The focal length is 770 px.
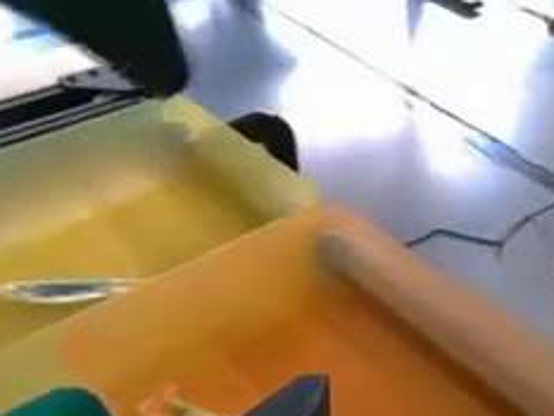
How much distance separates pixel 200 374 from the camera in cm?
45.9

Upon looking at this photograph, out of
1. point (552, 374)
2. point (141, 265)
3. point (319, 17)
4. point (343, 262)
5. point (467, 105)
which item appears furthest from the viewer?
point (319, 17)

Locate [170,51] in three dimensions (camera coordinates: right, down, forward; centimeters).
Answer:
(-2.8, -4.2, 22.0)

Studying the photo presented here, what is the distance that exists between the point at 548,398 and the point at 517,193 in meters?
1.76

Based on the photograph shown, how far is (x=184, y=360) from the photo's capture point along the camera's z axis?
0.46 m

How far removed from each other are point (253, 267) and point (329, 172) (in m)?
1.74

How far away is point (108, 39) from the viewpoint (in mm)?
215

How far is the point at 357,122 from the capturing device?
241.3 cm

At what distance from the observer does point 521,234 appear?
1917mm

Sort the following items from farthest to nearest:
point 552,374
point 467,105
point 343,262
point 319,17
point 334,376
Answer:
point 319,17 > point 467,105 > point 343,262 > point 334,376 > point 552,374

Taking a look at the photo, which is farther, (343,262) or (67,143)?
(67,143)

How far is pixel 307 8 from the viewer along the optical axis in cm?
317.7

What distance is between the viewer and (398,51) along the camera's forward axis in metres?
2.84

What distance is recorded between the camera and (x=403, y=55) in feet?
9.19

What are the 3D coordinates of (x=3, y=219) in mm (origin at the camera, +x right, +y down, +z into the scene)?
(-184, 10, 569)

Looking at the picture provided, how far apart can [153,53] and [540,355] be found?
10.92 inches

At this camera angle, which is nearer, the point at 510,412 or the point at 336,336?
the point at 510,412

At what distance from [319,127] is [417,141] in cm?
30.5

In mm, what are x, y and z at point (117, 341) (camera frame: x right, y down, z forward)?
(-83, 72, 430)

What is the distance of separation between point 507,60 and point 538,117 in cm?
41.7

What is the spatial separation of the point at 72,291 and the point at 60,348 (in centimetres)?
11.1

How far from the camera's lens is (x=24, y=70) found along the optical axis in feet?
2.57

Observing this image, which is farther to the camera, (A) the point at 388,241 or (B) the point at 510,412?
(A) the point at 388,241
